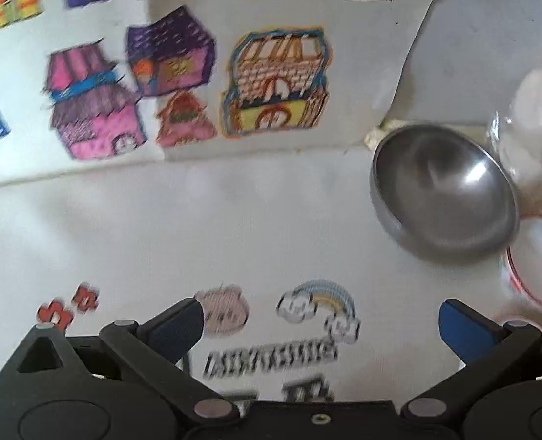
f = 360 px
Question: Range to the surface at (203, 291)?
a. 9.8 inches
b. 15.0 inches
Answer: a

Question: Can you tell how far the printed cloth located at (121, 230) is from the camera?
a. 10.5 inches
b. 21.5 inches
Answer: a

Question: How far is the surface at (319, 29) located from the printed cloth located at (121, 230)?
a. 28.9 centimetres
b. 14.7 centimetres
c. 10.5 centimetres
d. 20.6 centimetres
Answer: d

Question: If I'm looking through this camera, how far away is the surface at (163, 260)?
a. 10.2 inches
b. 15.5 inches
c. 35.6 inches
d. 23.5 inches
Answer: a

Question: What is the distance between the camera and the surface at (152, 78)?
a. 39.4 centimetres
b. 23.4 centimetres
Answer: b

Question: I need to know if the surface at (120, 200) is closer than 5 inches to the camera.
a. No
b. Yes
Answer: a

